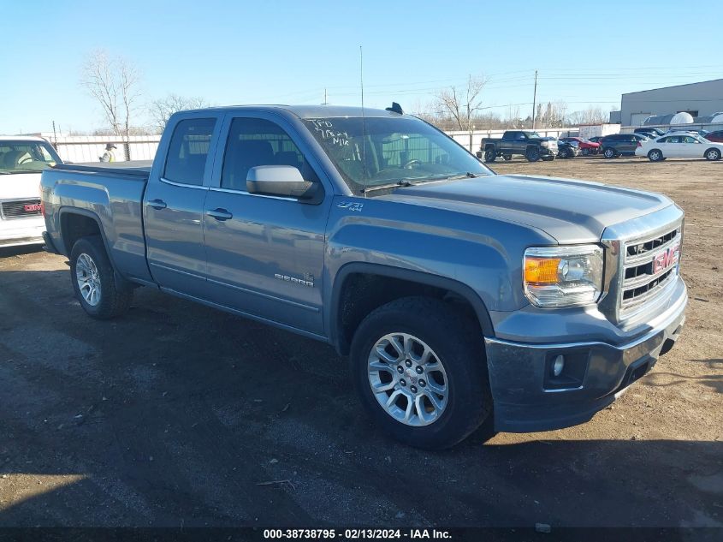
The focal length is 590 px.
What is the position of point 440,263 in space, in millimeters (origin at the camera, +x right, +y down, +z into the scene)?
(424, -41, 3164)

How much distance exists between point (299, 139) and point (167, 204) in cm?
152

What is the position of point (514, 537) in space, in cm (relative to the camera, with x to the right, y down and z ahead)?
(74, 129, 284)

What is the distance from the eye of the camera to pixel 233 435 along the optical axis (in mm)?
3828

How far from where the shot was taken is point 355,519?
2.99 meters

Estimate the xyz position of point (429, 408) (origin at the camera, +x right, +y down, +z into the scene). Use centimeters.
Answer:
(41, 84, 357)

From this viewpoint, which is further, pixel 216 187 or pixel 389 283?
pixel 216 187

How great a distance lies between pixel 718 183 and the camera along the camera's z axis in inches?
752

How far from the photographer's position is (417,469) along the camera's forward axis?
3.40m

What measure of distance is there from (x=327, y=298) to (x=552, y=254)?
59.0 inches

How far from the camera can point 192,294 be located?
499 cm

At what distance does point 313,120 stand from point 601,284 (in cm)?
230

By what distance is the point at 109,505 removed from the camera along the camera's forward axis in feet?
10.3

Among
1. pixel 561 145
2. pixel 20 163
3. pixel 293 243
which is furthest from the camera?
pixel 561 145

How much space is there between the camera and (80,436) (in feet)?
12.6

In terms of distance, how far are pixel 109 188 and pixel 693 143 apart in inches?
1353

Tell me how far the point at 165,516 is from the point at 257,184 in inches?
77.4

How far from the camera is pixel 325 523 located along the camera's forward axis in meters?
2.96

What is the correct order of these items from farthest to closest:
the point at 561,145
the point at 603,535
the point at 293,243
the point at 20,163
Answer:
the point at 561,145 > the point at 20,163 > the point at 293,243 > the point at 603,535

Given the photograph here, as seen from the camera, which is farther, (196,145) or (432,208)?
(196,145)

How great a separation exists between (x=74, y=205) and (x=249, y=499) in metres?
4.13

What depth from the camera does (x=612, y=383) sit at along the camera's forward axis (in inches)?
119

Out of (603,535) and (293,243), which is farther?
(293,243)
